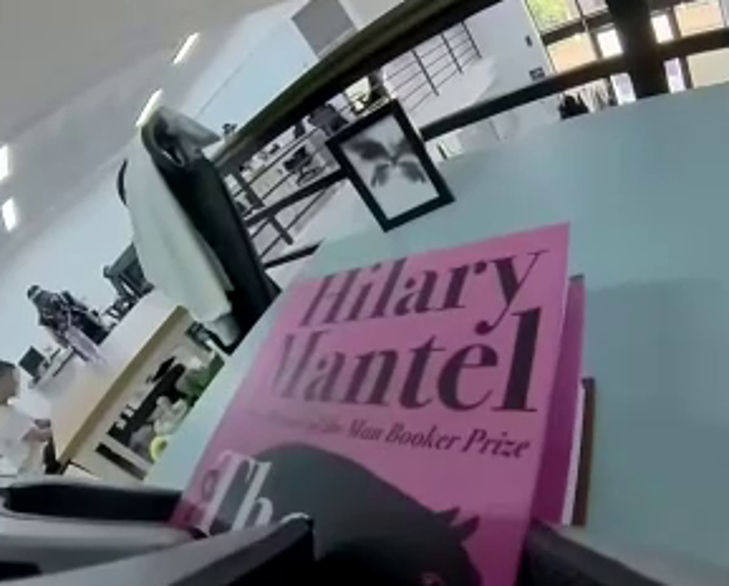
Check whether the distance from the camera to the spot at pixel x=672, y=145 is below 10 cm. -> no
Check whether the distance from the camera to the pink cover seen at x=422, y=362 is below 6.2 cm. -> no
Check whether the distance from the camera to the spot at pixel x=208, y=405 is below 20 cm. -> no
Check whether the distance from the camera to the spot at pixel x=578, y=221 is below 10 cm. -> no
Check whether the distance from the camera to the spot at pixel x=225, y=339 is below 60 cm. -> no
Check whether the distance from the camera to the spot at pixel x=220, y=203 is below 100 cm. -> yes
